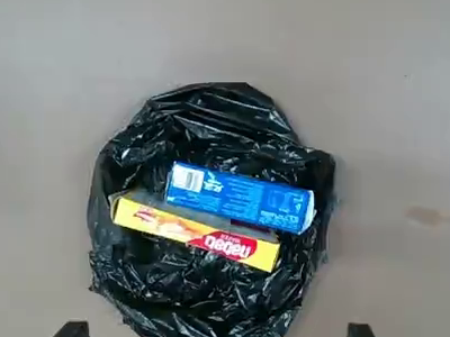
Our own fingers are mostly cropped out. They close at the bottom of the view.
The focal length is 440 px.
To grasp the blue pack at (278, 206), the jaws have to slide right.
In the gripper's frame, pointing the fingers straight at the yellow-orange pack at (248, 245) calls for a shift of 7 mm to the right and 62 mm down.
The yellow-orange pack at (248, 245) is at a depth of 520 mm.
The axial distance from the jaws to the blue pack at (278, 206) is 394 mm.
